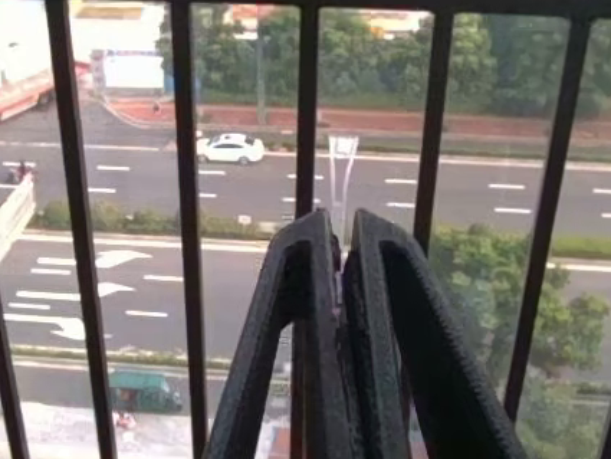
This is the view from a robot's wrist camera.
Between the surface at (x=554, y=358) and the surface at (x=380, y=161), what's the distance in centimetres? 32.0cm
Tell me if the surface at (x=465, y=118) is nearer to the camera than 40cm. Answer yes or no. no
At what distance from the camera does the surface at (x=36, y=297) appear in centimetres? 114.7cm
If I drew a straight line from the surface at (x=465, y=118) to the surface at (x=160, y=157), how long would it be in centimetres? 33.3cm
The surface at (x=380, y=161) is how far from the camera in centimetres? 99.8cm
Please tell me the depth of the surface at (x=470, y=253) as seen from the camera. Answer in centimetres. 103.4cm
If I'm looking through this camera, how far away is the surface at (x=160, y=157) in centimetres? 103.3cm
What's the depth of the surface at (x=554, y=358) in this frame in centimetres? 109.1cm
